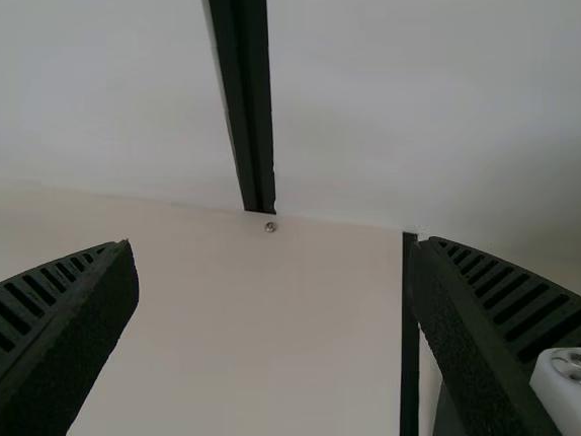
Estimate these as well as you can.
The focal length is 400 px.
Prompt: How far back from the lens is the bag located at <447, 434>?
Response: 36.9 centimeters

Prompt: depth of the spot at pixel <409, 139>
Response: 34.9 centimeters

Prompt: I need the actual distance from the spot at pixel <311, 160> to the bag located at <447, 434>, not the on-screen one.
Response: 29.4 centimeters

